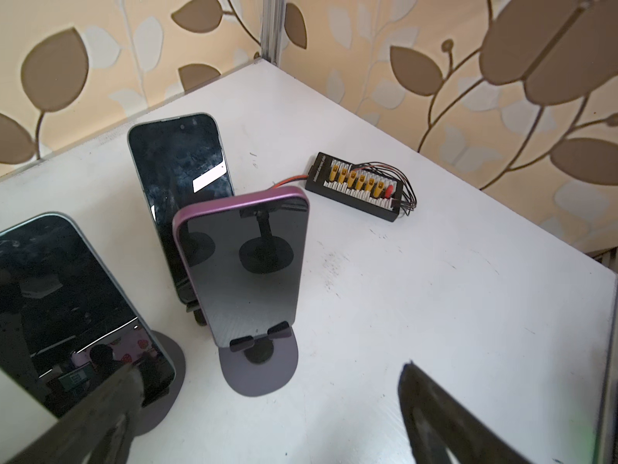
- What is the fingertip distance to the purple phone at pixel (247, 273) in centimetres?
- Approx. 7.3 centimeters.
